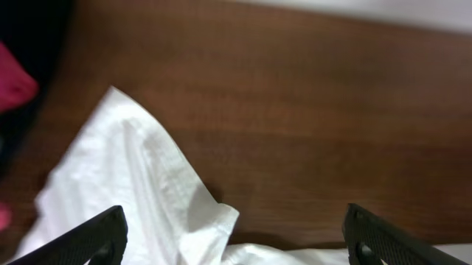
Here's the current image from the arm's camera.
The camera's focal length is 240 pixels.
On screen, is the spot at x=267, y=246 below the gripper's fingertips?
yes

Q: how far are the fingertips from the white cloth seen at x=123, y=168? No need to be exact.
~16 centimetres

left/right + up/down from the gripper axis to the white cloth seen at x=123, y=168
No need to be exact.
10 centimetres left, 5 centimetres down

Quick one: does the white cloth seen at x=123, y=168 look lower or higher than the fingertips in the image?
higher

